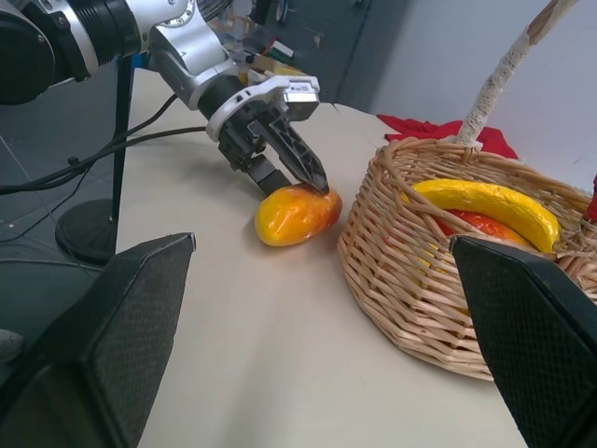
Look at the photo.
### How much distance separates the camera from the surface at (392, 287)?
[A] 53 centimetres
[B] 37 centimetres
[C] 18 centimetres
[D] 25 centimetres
D

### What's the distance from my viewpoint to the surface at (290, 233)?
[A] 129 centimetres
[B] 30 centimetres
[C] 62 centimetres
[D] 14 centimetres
B

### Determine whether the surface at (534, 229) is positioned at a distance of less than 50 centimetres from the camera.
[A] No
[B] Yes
B

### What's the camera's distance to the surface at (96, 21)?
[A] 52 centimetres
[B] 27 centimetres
B

